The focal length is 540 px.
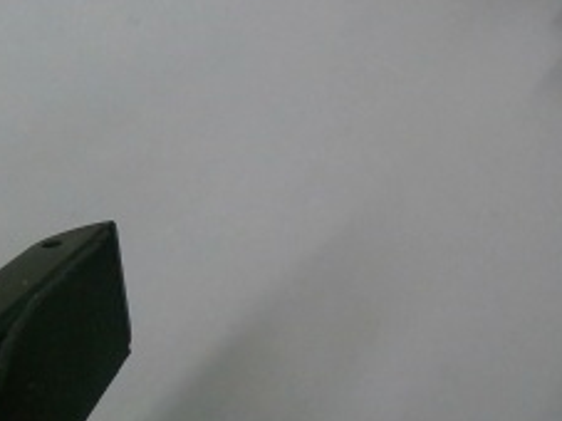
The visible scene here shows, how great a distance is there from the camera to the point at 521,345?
16.2cm

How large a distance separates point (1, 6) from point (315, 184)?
125 mm

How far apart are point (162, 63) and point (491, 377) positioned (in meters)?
0.153

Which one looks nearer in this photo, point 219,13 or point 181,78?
point 181,78

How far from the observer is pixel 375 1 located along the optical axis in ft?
0.783

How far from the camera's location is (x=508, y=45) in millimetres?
240

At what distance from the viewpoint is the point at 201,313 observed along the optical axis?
0.498 feet

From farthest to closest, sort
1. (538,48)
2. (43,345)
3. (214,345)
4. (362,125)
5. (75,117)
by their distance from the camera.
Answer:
(538,48) > (362,125) > (75,117) > (214,345) > (43,345)

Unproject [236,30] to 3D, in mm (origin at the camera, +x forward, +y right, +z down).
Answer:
(212, -16, -69)

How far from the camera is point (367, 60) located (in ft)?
0.714

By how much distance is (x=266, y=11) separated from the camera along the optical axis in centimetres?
22.2

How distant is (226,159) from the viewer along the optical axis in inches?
7.10

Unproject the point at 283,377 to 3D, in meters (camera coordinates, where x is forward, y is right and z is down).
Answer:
(0.146, 0.001, 0.046)

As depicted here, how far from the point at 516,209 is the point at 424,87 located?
0.203ft

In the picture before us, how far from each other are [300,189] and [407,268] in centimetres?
4.4

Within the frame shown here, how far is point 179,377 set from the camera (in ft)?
0.465

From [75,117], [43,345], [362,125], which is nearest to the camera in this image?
[43,345]

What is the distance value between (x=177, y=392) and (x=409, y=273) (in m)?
0.079

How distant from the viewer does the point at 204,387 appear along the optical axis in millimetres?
141

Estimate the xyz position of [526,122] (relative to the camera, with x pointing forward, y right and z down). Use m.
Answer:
(0.216, 0.102, -0.037)

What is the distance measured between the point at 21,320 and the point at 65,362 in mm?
11

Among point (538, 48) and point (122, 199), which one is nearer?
point (122, 199)
